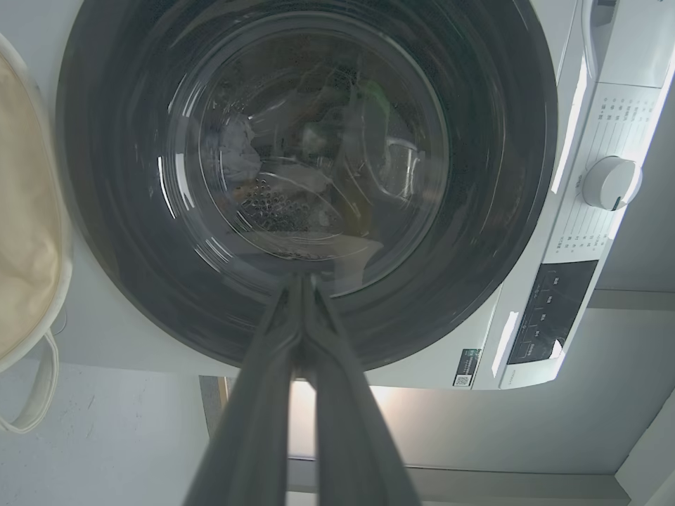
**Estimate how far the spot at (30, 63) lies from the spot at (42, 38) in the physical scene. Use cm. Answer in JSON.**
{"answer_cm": 2.7}

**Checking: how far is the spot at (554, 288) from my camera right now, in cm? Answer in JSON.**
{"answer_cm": 37.8}

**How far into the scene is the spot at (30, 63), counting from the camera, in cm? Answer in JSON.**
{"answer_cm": 25.8}

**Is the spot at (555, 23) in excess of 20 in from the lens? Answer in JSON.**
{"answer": false}

